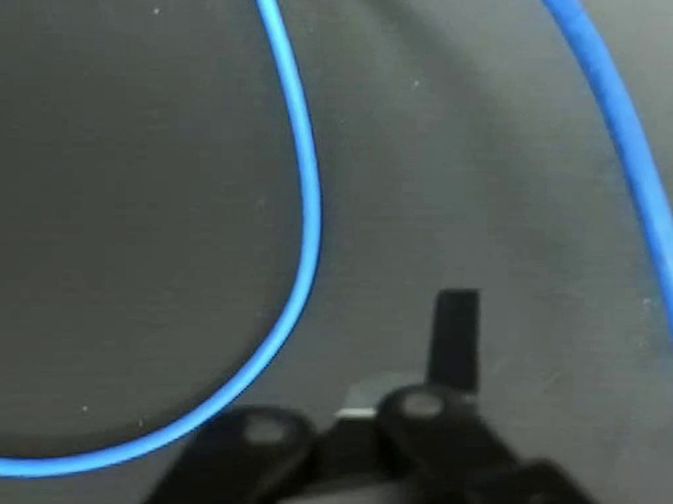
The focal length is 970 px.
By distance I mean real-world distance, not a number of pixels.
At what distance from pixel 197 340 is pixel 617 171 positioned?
0.537ft

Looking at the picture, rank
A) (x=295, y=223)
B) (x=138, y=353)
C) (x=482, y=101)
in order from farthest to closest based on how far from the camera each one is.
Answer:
(x=138, y=353)
(x=295, y=223)
(x=482, y=101)

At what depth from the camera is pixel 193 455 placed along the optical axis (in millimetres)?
113

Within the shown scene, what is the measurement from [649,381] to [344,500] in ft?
0.785

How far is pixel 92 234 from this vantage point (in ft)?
1.222

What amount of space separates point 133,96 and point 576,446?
0.658 feet

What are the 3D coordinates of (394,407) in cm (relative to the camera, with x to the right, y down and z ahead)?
(0.7, 1.9, 12.2)

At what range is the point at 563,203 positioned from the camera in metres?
0.328

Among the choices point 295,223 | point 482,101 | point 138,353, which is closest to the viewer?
point 482,101

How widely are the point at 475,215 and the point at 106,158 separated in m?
0.134

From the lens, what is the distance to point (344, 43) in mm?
339

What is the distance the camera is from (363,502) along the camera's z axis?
0.116 metres

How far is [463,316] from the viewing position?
156 millimetres

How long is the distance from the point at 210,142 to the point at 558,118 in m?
0.123

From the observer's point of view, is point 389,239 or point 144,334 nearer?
point 389,239

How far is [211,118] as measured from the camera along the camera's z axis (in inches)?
13.95

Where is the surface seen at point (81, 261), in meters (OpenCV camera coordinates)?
(-0.091, 0.004, 0.375)

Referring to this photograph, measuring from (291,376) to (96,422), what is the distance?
0.257 feet

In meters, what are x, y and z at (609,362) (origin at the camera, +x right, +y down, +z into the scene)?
(0.095, 0.039, 0.331)

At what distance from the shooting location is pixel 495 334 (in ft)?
1.114

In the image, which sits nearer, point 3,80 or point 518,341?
point 518,341

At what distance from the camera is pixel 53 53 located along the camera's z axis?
366 mm
